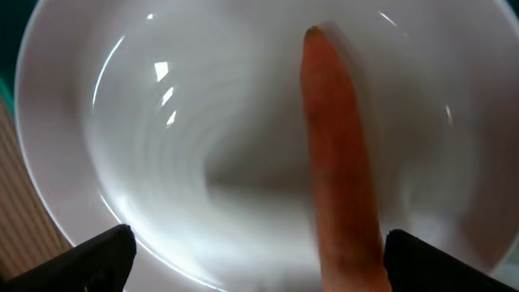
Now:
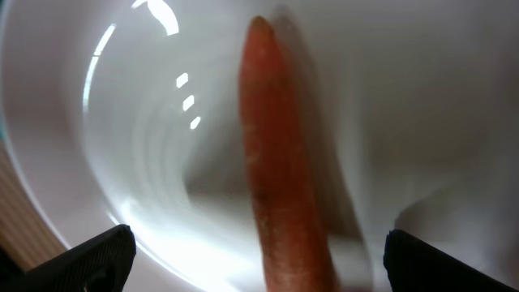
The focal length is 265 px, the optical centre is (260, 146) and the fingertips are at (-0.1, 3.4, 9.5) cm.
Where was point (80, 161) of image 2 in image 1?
[83, 150]
